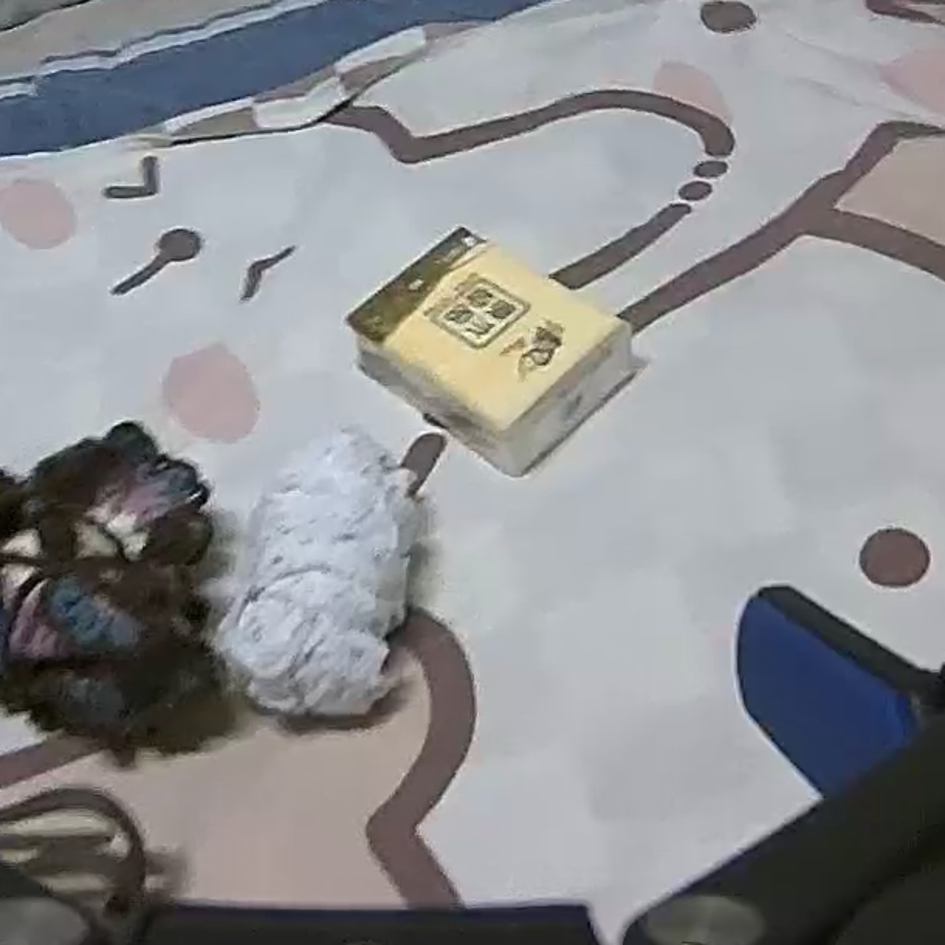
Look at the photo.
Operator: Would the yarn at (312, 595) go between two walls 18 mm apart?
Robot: no
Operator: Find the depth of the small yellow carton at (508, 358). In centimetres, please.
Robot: approx. 33.0 cm
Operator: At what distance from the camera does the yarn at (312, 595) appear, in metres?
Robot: approx. 0.275 m
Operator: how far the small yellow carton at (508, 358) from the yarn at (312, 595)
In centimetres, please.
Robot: approx. 9.5 cm
